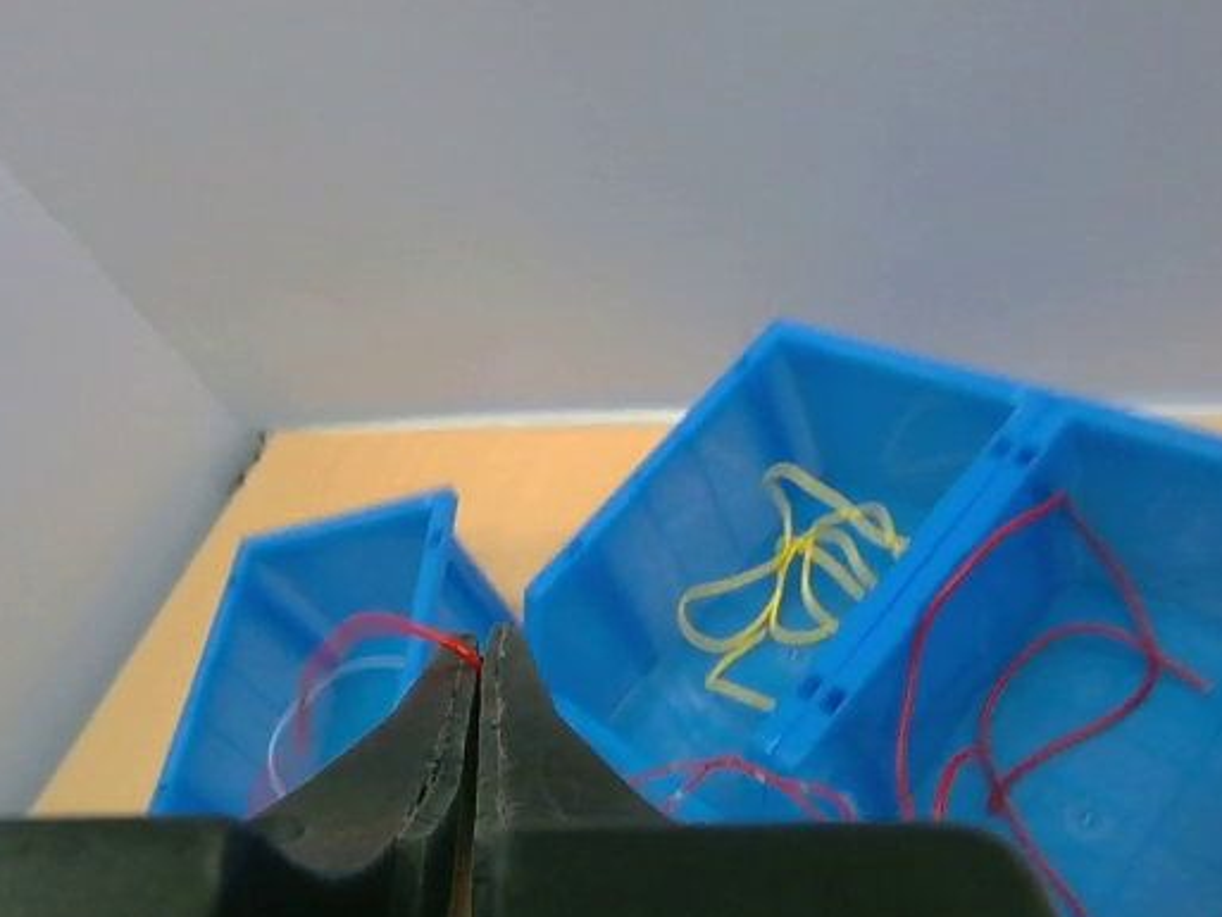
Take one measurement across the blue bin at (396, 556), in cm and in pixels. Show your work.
Real size ~ 18.7 cm
Edges: (174, 739), (452, 523)
Apparent size = sqrt((452 - 174)**2 + (739 - 523)**2) = 352 px
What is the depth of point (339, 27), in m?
0.50
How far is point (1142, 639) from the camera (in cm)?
42.2
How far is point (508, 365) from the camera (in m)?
0.69
